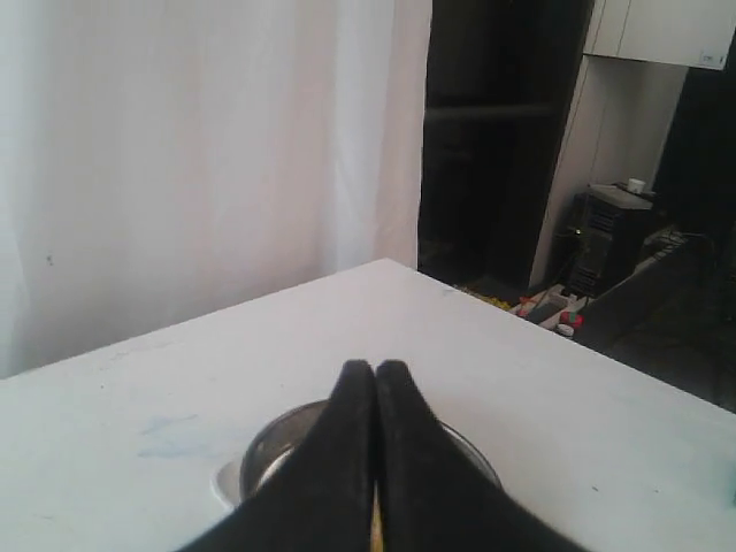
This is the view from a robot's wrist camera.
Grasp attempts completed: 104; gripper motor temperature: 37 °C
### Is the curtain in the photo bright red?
No, the curtain is white.

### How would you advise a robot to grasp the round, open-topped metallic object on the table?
Grip its rim gently and keep it level.

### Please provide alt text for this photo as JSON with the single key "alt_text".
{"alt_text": "A dark gripper above a round metallic container on a white table, with a pale curtain behind it."}

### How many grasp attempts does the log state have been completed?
The log states that 104 grasp attempts have been completed.

### Could you estimate how far the point at 277,437 is from the camera? Reply in plain English.
Roughly 1.6 ft from the viewpoint.

